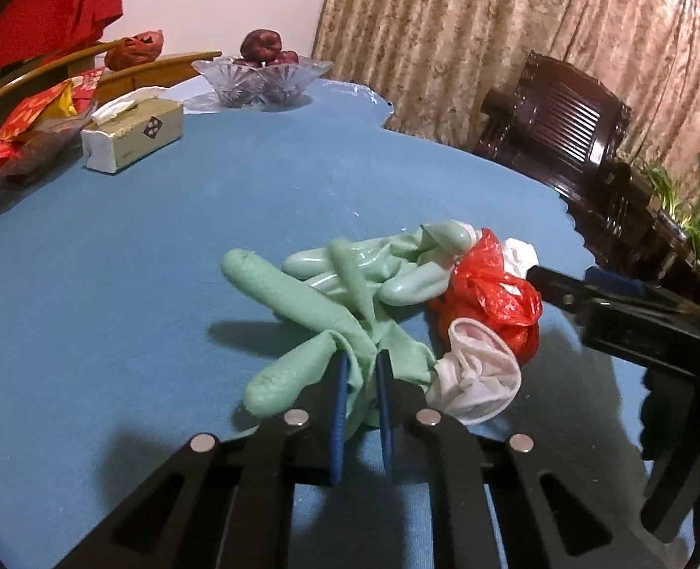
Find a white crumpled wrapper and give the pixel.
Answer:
[478, 378]

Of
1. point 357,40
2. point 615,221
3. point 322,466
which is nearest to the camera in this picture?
point 322,466

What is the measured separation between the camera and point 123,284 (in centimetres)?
15.8

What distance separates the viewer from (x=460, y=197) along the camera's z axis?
1.022 feet

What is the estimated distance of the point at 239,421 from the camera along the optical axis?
121 millimetres

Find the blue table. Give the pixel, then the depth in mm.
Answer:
[162,240], 192 mm

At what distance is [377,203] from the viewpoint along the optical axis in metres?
0.27

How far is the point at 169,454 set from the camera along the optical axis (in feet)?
0.33

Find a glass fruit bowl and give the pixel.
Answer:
[261, 75]

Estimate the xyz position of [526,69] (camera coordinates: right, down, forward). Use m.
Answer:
(0.983, -1.225, 1.167)

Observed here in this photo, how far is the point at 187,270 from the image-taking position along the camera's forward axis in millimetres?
176

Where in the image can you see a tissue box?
(133,134)

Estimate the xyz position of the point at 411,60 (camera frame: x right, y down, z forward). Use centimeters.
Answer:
(40.9, -155.5, 164.8)

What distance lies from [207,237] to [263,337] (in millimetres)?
97

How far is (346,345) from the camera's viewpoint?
0.393 ft

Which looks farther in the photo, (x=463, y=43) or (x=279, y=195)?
(x=463, y=43)

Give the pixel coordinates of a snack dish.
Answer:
[29, 126]

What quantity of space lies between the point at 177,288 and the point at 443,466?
0.17 m

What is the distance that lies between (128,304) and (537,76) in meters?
1.97

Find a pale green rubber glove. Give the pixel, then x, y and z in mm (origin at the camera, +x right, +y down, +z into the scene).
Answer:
[310,304], at (-16, 8, 123)

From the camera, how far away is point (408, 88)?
1.79 meters

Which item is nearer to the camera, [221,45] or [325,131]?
[325,131]

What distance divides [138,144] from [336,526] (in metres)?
0.39
